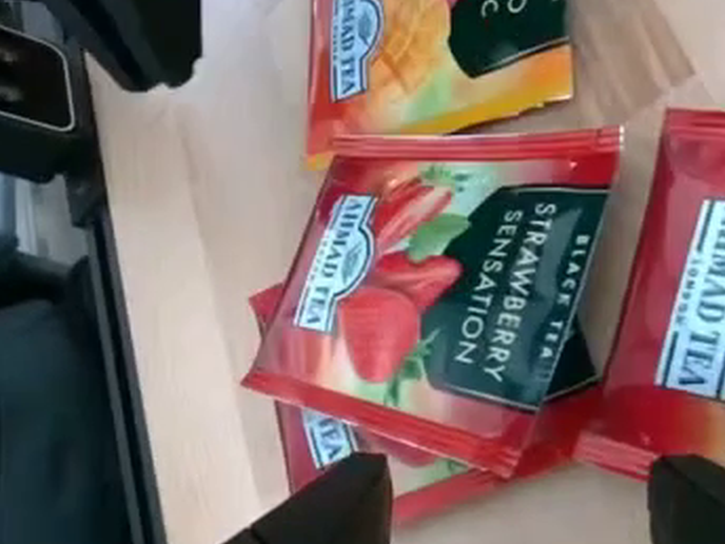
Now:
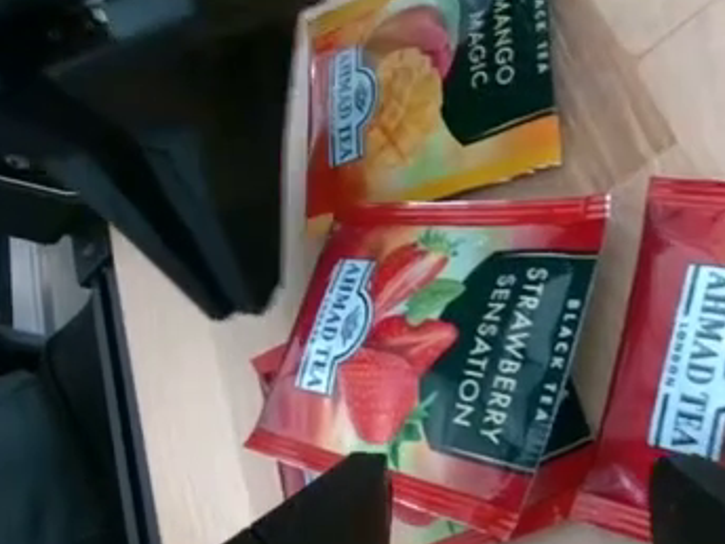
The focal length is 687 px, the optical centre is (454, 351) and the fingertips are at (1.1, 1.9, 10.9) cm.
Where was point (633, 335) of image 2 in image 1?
[643, 272]
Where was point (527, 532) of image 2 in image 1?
[530, 472]
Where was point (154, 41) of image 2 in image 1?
out of view
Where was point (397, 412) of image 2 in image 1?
[398, 349]
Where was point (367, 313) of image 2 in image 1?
[369, 249]
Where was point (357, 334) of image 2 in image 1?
[357, 271]
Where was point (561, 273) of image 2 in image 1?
[570, 208]
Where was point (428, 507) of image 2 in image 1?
[429, 445]
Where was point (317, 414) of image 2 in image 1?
[315, 352]
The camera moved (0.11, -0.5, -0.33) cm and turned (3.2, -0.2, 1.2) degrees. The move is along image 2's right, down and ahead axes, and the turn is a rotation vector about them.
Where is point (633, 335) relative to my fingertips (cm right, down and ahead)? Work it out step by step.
In image 1: (643, 272)
Lens distortion: small
Corrected for the turn = (643, 272) rotated by (-3.2, 0.2, -1.2) degrees = (643, 307)
Disparity in y = 307 - 335 = -28 px
Pixels from centre = 307 - 351 = -44 px
Depth = (focal length * move down - pixels from centre * move ahead) / disparity = (687 * (-0.5) - (-44) * (-0.33)) / (-28) = (-343.5 - 14.52) / (-28) = -358.02 / (-28) = 12.8 cm
Right of the camera = (x - centre x) * depth / focal length = (633 - 454) * 12.8 / 687 = 3.3 cm
Down from the camera = (y - centre y) * depth / focal length = (335 - 351) * 12.8 / 687 = -0.3 cm
From the fingertips = (right, down, depth) - fingertips = (3.3, -0.3, 12.8) - (1.1, 1.9, 10.9) = (2.2, -2.2, 1.9) cm
Would the fingertips close on that exact spot? no
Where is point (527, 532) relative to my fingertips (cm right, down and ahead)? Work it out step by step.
In image 1: (530, 472)
Lens distortion: small
Corrected for the turn = (530, 472) rotated by (-3.2, 0.2, -1.2) degrees = (536, 510)
Disparity in y = 510 - 532 = -22 px
Pixels from centre = 510 - 351 = 159 px
Depth = (focal length * move down - pixels from centre * move ahead) / disparity = (687 * (-0.5) - 159 * (-0.33)) / (-22) = (-343.5 - (-52.47)) / (-22) = -291.03 / (-22) = 13.2 cm
Right of the camera = (x - centre x) * depth / focal length = (527 - 454) * 13.2 / 687 = 1.4 cm
Down from the camera = (y - centre y) * depth / focal length = (532 - 351) * 13.2 / 687 = 3.5 cm
From the fingertips = (right, down, depth) - fingertips = (1.4, 3.5, 13.2) - (1.1, 1.9, 10.9) = (0.3, 1.6, 2.3) cm
Would the fingertips close on that exact spot? no
